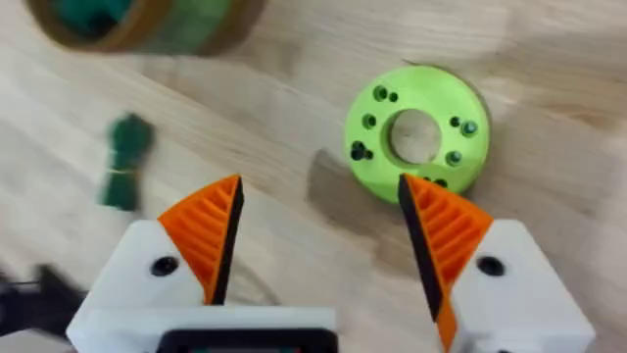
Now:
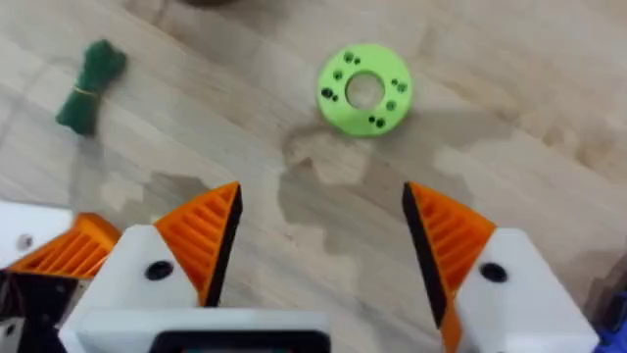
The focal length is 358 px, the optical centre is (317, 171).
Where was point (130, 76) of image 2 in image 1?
[158, 146]
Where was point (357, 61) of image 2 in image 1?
[393, 97]
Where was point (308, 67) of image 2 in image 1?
[335, 110]
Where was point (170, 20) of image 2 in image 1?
[184, 78]
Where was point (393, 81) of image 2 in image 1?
[452, 121]
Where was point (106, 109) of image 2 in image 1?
[143, 182]
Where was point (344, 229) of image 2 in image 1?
[409, 327]
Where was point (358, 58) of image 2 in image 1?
[394, 93]
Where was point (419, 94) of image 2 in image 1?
[506, 133]
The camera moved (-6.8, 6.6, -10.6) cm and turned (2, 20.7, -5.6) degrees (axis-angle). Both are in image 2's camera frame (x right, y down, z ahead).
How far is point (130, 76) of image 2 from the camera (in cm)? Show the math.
In image 1: (158, 146)
Lens distortion: small
With the camera's turn undone = (158, 146) rotated by (-2, -20.7, 5.6) degrees = (-31, 126)
Parallax in x = -31 - 130 = -161 px
Pixels from centre = -31 - 317 = -348 px
Depth = (focal length · move right - pixels from centre · move ahead) / parallax = (358 · (-6.8) - (-348) · (-10.6)) / (-161) = (-2434.4 - 3688.8) / (-161) = -6123.2 / (-161) = 38.0 cm
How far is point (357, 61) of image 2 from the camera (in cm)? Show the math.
In image 1: (393, 97)
Lens distortion: small
With the camera's turn undone = (393, 97) rotated by (-2, -20.7, 5.6) degrees = (268, 112)
Parallax in x = 268 - 357 = -89 px
Pixels from centre = 268 - 317 = -49 px
Depth = (focal length · move right - pixels from centre · move ahead) / parallax = (358 · (-6.8) - (-49) · (-10.6)) / (-89) = (-2434.4 - 519.4) / (-89) = -2953.8 / (-89) = 33.2 cm
